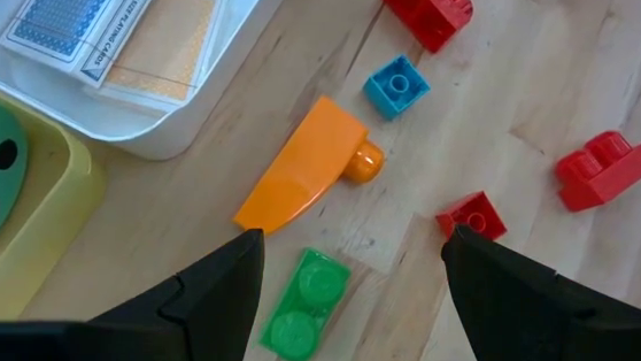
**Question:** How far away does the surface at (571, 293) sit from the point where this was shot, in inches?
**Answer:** 2.6 inches.

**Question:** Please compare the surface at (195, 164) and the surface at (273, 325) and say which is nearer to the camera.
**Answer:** The surface at (273, 325).

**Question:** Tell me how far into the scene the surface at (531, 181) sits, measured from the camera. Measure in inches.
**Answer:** 11.1 inches.

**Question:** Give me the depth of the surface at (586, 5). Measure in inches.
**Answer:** 12.7 inches.

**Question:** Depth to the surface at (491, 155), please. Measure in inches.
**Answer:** 11.0 inches.

